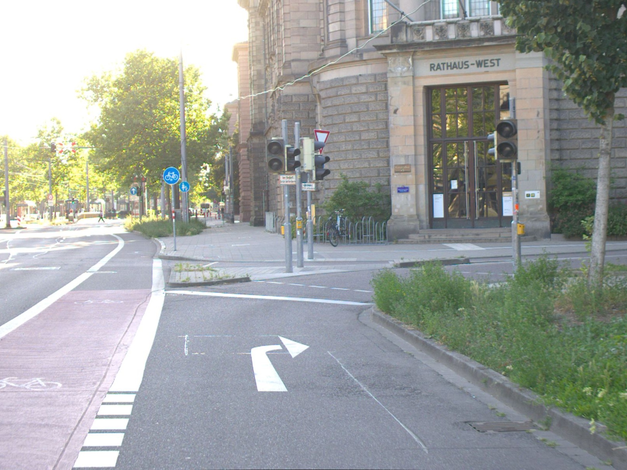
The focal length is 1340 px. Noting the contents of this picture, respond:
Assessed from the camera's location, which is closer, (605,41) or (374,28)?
(605,41)

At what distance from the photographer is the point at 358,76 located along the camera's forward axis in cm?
5036

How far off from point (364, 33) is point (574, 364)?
130 ft

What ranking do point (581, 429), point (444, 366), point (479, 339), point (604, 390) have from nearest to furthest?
point (581, 429) < point (604, 390) < point (444, 366) < point (479, 339)

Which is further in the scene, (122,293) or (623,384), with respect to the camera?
(122,293)

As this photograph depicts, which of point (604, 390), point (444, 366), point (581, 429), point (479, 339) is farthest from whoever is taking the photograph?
point (479, 339)

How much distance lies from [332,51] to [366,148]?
8.61 metres

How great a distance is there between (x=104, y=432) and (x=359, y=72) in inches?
1639

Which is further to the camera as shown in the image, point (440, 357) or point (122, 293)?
point (122, 293)

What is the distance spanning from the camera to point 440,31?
154ft

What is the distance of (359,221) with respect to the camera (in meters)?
47.2

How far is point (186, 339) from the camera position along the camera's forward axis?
16.3 metres

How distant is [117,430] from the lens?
9622mm

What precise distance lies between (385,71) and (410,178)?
4.52m

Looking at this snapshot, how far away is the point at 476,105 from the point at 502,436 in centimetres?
4829

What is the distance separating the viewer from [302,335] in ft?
55.9

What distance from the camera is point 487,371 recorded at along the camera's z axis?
12.1m

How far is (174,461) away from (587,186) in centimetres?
3813

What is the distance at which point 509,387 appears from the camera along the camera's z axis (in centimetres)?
1106

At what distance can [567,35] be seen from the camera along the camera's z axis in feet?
54.1

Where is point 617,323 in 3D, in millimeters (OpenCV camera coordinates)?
(3471, 1008, 15399)

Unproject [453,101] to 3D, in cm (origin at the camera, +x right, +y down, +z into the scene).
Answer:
(495, -470, 4745)

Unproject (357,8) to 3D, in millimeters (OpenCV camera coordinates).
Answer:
(1672, -8522, 50722)
